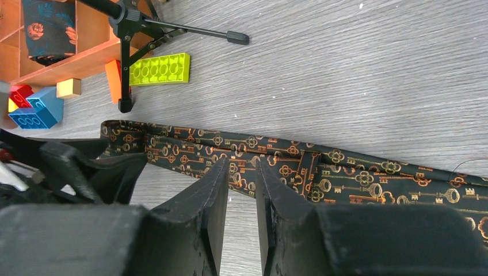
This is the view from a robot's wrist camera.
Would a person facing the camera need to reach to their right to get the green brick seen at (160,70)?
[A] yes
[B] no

A

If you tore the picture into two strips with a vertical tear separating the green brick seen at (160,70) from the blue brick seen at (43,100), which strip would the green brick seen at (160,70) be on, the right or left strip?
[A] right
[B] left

A

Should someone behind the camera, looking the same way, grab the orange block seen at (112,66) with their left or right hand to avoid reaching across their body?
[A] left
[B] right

A

